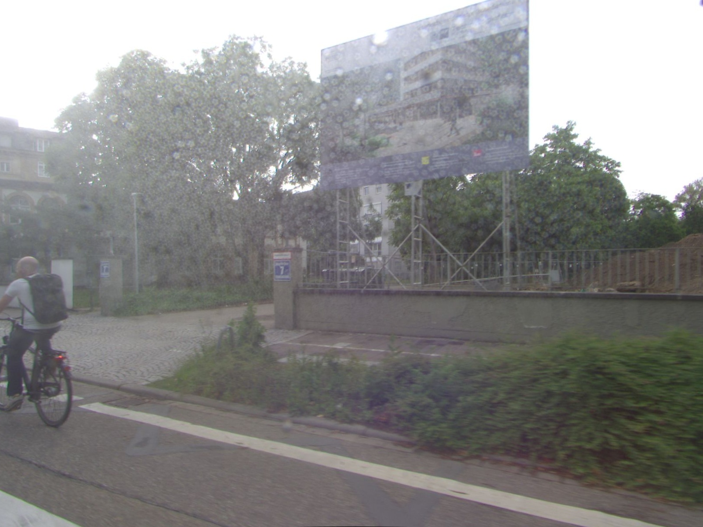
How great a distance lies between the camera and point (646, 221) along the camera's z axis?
7050 centimetres

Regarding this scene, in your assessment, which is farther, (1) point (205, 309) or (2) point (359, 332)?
(1) point (205, 309)

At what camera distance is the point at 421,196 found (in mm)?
10330

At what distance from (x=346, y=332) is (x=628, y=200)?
80971 millimetres

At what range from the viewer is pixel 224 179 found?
69.9 feet

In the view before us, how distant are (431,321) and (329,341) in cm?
220

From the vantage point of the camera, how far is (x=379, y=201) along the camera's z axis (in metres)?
71.3

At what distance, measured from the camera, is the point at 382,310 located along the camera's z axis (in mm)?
9616

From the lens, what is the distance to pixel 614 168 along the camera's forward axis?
1156 inches

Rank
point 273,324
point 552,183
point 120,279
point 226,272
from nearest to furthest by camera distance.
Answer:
point 273,324, point 120,279, point 552,183, point 226,272

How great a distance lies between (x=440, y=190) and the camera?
141ft

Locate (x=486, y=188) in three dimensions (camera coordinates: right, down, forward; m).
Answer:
(13.61, -7.25, 43.72)

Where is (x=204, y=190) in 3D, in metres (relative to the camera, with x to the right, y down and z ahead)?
(-7.86, -3.75, 23.10)

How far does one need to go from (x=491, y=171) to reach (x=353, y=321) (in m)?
4.35

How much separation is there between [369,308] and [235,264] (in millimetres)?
33501

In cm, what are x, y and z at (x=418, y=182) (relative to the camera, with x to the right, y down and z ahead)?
(152, -177, 988)

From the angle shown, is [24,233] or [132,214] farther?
[24,233]

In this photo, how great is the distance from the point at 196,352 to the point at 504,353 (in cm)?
579

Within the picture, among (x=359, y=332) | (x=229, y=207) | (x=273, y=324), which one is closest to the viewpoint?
(x=359, y=332)

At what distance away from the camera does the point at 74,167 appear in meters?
26.5

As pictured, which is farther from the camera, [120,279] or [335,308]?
[120,279]

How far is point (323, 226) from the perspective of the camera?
2685 centimetres

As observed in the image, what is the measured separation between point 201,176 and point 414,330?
15.1 meters
